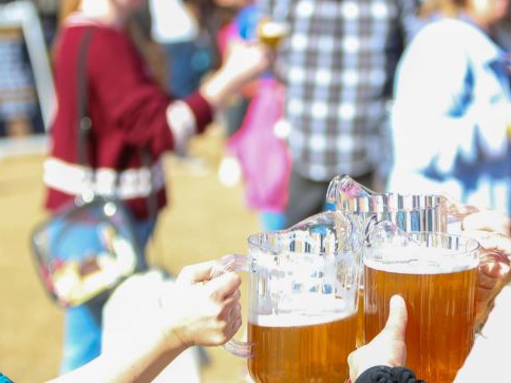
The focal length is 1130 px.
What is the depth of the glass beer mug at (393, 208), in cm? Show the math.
Edge pixels: (325, 196), (461, 224)
True size: about 22.4 cm
Size in pixels = sqrt((461 - 325)^2 + (224 - 196)^2) = 139 px
Distance from the camera = focal length * true size / size in pixels = 1130 * 22.4 / 139 = 182.1 cm
